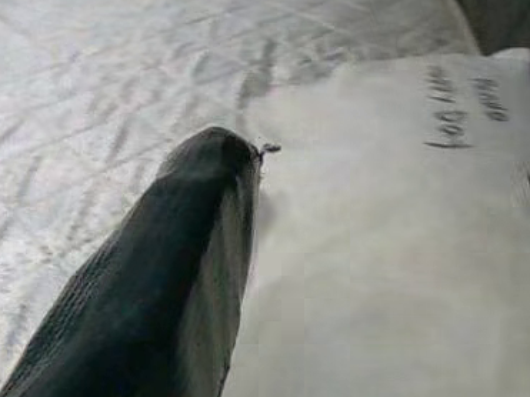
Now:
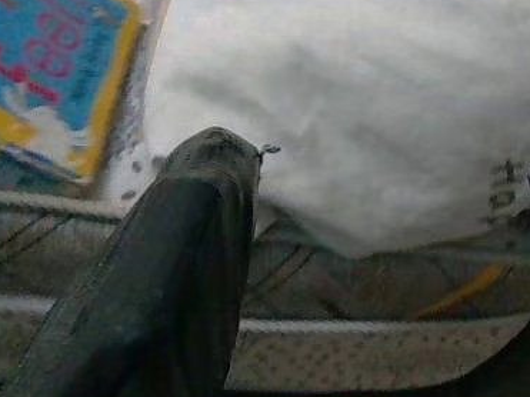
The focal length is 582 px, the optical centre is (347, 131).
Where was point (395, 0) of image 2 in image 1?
out of view
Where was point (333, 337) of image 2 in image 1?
out of view
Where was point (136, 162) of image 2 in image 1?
out of view
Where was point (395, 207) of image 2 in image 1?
out of view
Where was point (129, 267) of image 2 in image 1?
on the gripper
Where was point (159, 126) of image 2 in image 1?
out of view
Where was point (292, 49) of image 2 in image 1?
out of view
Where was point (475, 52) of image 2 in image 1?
out of view
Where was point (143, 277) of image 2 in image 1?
on the gripper
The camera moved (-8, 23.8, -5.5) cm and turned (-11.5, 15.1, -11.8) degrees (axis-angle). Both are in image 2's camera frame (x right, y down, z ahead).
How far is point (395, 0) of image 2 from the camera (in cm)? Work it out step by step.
Same point in image 1: out of view, so can't triangulate
Estimated depth ≈ 28.5 cm
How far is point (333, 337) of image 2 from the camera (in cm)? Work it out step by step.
Same point in image 1: out of view, so can't triangulate
Estimated depth ≈ 38.3 cm
